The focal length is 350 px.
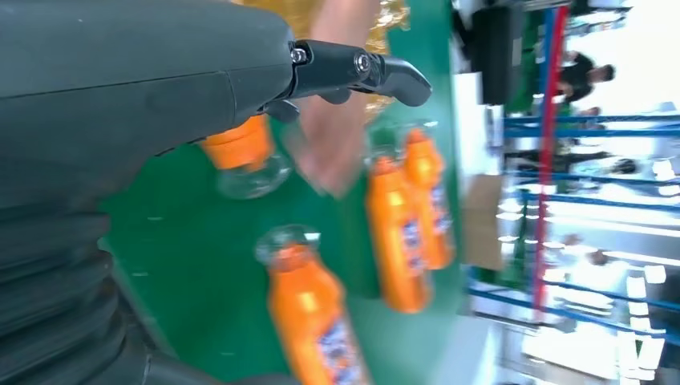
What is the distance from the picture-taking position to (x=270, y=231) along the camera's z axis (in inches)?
14.57

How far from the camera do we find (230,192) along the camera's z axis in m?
0.325

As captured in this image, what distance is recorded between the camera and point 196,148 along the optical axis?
11.67 inches
